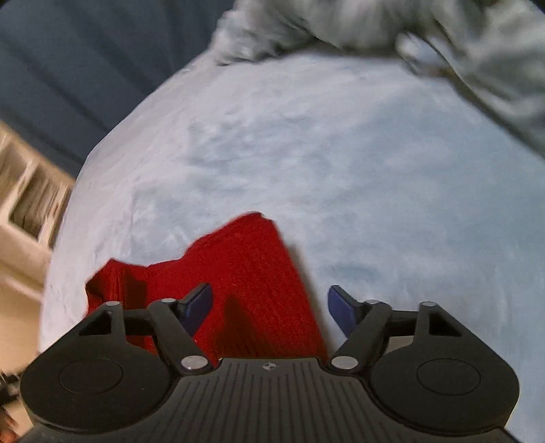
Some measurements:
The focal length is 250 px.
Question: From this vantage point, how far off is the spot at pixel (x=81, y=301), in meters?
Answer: 0.404

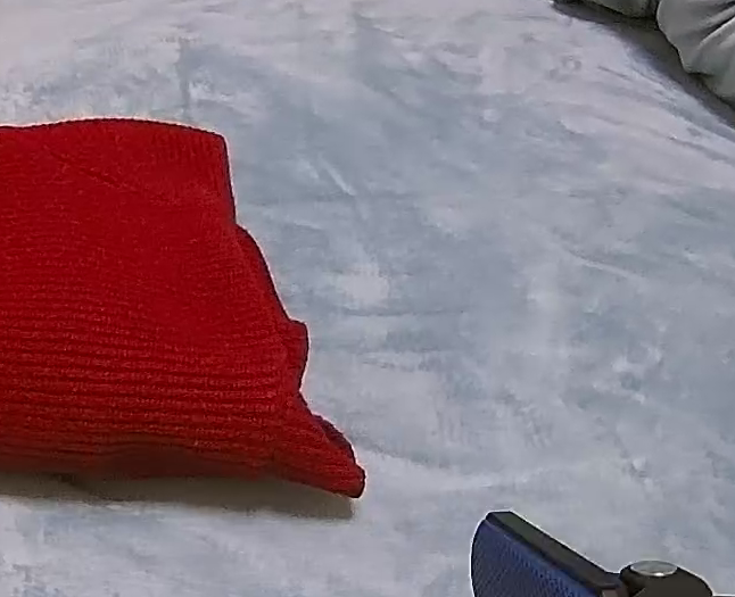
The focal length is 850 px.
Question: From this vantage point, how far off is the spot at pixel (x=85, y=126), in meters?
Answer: 0.496

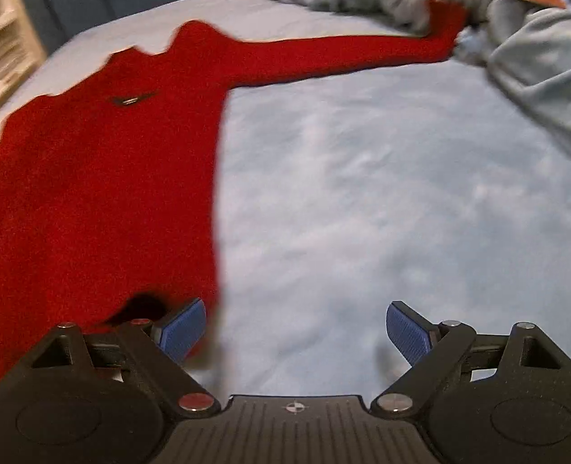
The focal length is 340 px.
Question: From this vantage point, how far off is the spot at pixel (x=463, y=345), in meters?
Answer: 0.078

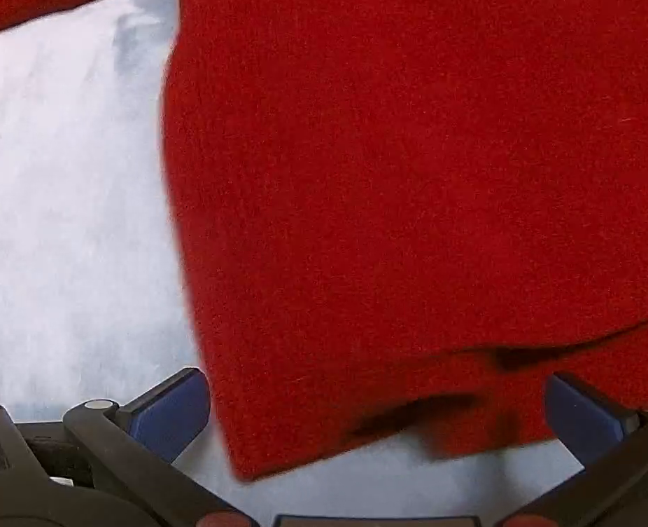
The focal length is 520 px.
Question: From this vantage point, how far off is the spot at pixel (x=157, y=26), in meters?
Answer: 0.296

